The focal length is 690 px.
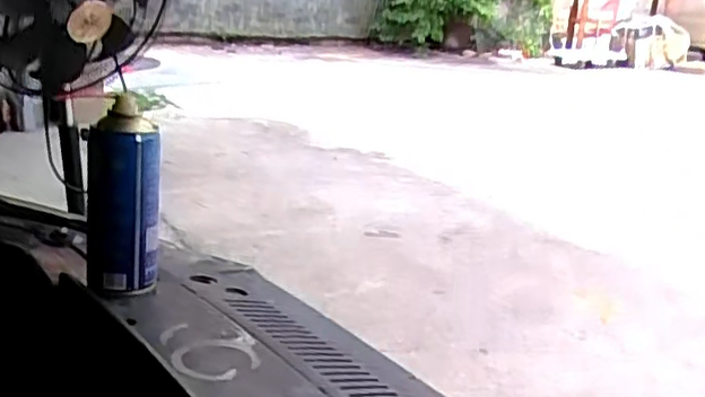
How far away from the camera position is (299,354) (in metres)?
0.598

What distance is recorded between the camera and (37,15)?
1455 mm

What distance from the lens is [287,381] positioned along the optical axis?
0.524 meters

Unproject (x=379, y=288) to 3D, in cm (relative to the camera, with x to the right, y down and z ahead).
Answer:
(10.2, 34.4, 265.5)

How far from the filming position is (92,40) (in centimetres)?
158.3

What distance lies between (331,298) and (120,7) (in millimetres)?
1279

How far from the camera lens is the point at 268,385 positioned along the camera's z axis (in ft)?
1.694

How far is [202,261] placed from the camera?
0.806 m

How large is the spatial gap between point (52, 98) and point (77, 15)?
39.0 cm

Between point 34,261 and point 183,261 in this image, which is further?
point 183,261

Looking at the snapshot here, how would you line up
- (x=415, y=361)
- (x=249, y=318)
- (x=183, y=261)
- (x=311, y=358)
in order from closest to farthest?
1. (x=311, y=358)
2. (x=249, y=318)
3. (x=183, y=261)
4. (x=415, y=361)

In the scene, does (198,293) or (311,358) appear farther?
(198,293)

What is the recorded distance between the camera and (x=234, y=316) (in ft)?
2.115

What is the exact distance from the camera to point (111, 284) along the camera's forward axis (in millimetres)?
651

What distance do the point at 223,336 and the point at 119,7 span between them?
51.83 inches

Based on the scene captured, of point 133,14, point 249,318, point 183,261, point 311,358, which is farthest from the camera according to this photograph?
point 133,14

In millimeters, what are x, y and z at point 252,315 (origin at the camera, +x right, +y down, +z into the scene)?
(-97, 113, 670)

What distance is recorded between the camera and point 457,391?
73.59 inches

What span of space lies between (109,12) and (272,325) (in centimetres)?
112.5

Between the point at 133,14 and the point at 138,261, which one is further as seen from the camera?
the point at 133,14

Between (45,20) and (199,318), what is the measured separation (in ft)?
3.563

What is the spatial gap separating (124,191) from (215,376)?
193 mm

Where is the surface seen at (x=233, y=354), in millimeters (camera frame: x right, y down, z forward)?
(-96, 126, 559)
